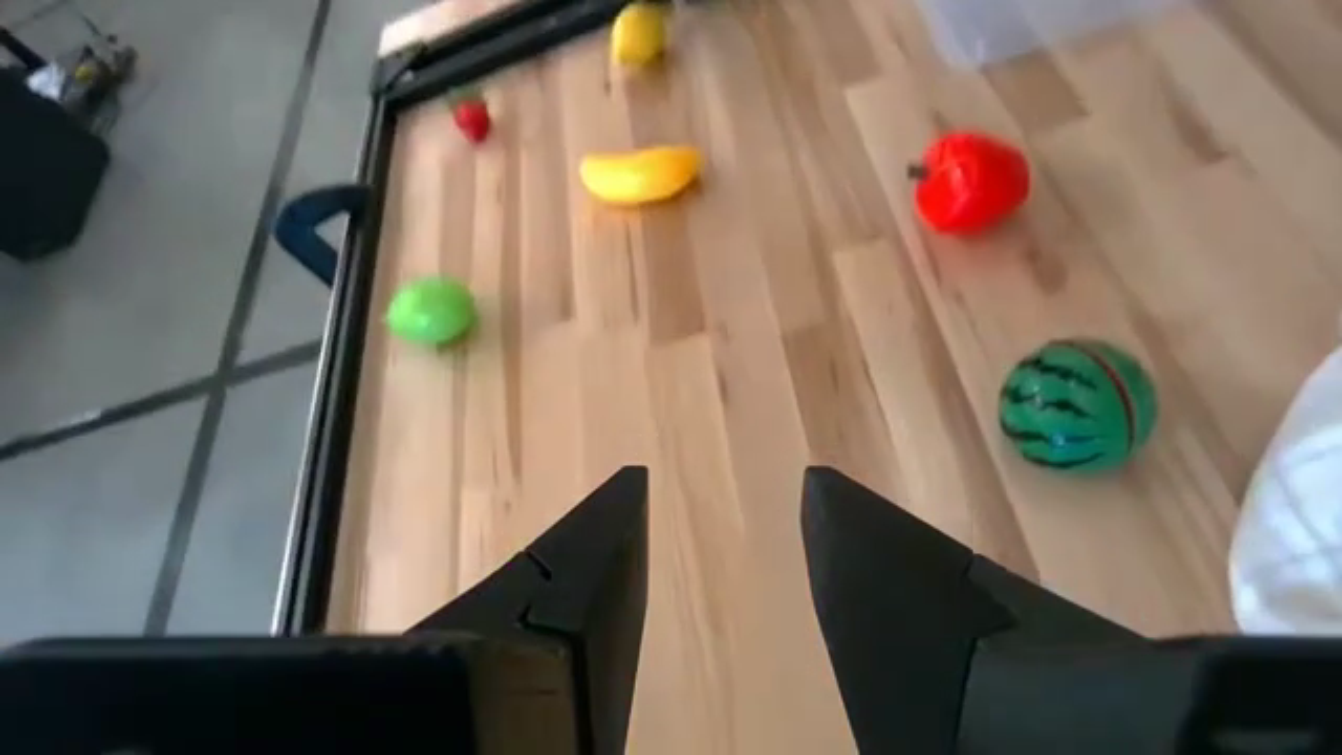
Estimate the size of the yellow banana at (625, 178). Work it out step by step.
Real size ≈ 8.8 cm
Edges: (583, 184), (699, 169)
Size in the image = sqrt((699 - 583)^2 + (184 - 169)^2) = 117 px
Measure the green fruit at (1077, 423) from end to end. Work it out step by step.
Real size ≈ 5.7 cm
Edges: (1077, 340), (1077, 470)
Size in the image = 470 - 340 = 130 px
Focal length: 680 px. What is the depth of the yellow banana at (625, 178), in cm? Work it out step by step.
Depth = focal length * real size / size in the image = 680 * 8.8 / 117 = 51.1 cm
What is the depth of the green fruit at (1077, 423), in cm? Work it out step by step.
Depth = focal length * real size / size in the image = 680 * 5.7 / 130 = 29.8 cm
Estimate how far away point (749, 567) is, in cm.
34.5
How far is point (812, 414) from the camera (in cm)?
37.6
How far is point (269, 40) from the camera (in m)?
3.226
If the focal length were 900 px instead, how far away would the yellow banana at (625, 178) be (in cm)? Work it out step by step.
Depth = focal length * real size / size in the image = 900 * 8.8 / 117 = 67.7 cm
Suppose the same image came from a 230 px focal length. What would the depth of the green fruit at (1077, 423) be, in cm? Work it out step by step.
Depth = focal length * real size / size in the image = 230 * 5.7 / 130 = 10.1 cm
